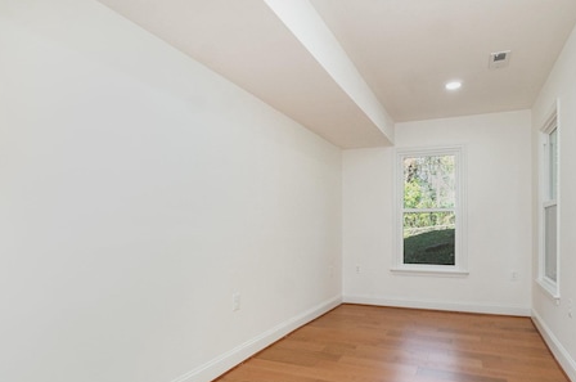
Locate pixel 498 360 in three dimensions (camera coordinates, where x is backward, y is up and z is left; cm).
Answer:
(-255, -136, -168)

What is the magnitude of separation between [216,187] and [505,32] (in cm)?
233

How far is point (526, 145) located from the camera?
12.8 ft

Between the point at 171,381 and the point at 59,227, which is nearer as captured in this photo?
the point at 59,227

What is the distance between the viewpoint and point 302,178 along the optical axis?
388 centimetres

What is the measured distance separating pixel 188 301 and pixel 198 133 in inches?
43.2

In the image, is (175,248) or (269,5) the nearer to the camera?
(269,5)

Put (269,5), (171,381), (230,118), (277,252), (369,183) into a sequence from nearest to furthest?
(269,5) < (171,381) < (230,118) < (277,252) < (369,183)

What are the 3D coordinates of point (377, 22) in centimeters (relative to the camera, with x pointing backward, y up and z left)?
(-239, 113, -62)

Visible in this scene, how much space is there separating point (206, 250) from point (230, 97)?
1156mm

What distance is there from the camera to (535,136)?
3580mm

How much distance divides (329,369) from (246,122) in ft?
6.67

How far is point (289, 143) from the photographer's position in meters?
3.64

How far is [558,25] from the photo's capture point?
7.32 ft

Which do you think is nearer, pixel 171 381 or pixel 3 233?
pixel 3 233

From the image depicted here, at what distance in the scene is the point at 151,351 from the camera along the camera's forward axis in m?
2.05

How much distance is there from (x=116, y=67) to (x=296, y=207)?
2150 mm

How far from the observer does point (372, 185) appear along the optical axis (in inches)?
187

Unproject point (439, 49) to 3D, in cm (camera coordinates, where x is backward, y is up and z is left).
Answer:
(-268, 110, -119)

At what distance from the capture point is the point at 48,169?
1675 millimetres

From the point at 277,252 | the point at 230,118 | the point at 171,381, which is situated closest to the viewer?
the point at 171,381

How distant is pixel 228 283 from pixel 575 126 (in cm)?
267

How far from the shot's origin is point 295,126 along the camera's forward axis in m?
3.74
